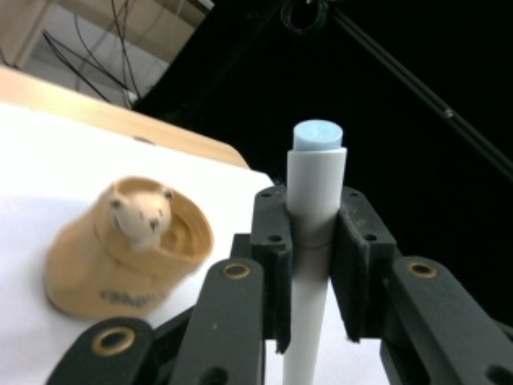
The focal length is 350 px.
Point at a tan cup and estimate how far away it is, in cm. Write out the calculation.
Pixel: (109, 281)
Opposite edges: (84, 212), (164, 296)
Size in the image = √((164 - 84)² + (296 - 212)²) = 116 px
Real size ≈ 7.3 cm
Depth = focal length × real size / size in the image = 350 × 7.3 / 116 = 22.0 cm
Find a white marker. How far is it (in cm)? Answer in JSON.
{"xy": [317, 156], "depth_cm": 8.6}
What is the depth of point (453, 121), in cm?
103.0
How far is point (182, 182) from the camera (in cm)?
43.3
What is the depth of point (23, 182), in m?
0.268
